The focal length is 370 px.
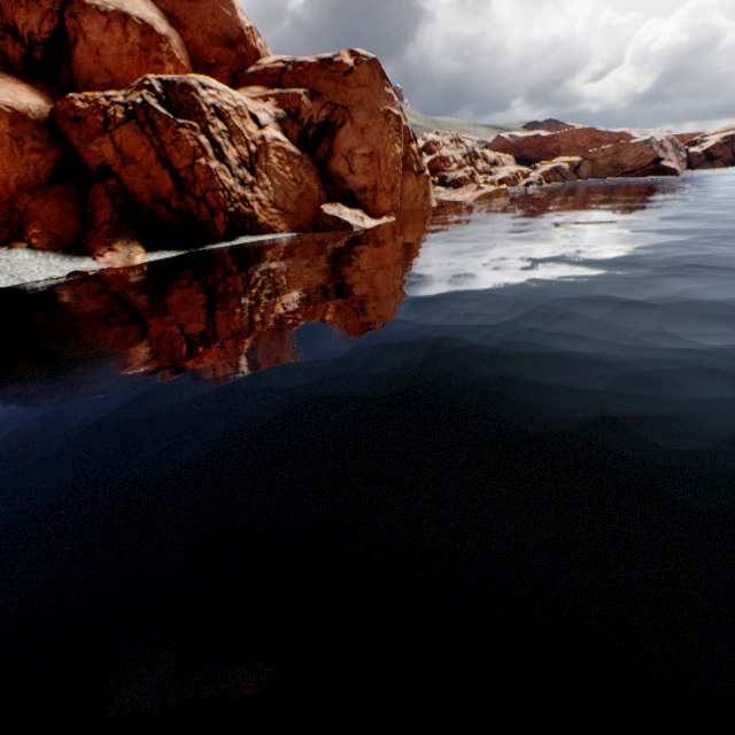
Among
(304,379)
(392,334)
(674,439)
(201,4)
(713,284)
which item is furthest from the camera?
(201,4)

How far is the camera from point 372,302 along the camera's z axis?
64.4ft

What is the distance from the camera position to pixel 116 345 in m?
16.8

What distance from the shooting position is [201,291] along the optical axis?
2369cm

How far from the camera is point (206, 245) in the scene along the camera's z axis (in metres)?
38.5

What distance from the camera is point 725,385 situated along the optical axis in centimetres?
1084

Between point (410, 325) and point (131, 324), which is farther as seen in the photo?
point (131, 324)

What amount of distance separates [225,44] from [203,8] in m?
3.64

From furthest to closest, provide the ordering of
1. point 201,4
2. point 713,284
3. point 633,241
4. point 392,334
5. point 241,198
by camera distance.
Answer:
point 201,4, point 241,198, point 633,241, point 713,284, point 392,334

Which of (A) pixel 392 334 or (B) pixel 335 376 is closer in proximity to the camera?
(B) pixel 335 376

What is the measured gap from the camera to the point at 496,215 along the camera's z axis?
149 feet

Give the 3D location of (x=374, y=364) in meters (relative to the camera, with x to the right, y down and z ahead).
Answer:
(0.27, -0.11, 13.45)

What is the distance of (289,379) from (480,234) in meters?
28.8

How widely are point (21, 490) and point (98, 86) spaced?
2012 inches

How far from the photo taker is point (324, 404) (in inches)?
448

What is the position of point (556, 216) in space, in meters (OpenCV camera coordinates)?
(21.37, -17.08, 41.56)

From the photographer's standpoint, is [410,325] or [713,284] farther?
[713,284]

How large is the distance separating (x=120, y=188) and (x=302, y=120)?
74.6 feet

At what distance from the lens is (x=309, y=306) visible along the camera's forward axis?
1980 cm

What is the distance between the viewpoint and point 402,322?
16859 millimetres

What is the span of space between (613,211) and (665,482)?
44.7 m

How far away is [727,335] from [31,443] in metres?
23.4

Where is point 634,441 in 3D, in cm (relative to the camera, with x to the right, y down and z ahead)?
(656, 182, 903)
